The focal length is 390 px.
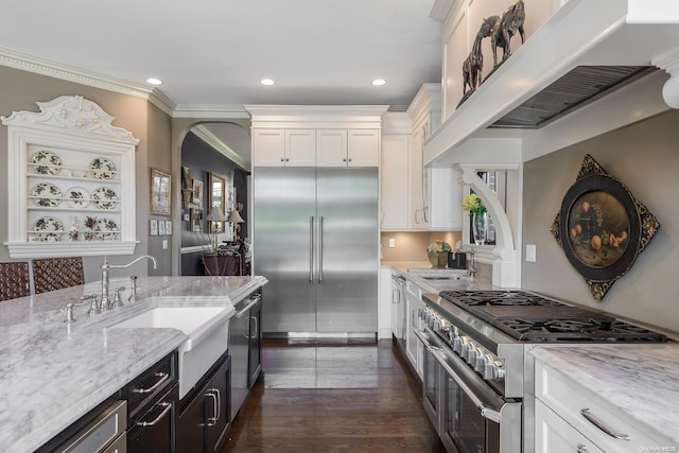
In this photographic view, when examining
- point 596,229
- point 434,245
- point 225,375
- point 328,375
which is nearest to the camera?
point 596,229

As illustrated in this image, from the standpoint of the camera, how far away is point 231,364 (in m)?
2.33

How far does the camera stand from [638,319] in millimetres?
1568

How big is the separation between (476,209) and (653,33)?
2458mm

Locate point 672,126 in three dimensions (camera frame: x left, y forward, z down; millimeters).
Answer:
(-1215, 1426, -364)

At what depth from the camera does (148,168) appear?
430cm

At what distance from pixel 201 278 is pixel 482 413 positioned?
233 cm

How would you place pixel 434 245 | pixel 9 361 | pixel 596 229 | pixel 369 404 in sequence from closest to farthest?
1. pixel 9 361
2. pixel 596 229
3. pixel 369 404
4. pixel 434 245

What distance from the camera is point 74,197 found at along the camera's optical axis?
3.89 metres

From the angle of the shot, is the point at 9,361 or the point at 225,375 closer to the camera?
the point at 9,361

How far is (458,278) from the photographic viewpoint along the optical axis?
337cm

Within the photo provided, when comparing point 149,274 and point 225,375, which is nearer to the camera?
point 225,375

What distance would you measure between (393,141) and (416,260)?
1499 millimetres

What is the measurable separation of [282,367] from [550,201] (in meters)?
2.64

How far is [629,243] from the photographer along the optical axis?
160cm

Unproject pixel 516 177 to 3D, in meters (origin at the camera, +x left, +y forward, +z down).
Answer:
(-1.18, 2.60, -0.33)

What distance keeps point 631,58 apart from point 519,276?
70.1 inches

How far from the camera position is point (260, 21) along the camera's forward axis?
9.43ft

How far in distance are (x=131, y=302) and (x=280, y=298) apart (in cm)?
247

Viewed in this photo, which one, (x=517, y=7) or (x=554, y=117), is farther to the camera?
(x=554, y=117)

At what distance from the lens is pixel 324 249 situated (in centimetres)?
444

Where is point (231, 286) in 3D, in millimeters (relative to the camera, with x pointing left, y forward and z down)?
(741, 2686, 416)

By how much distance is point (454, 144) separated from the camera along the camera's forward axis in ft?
6.68
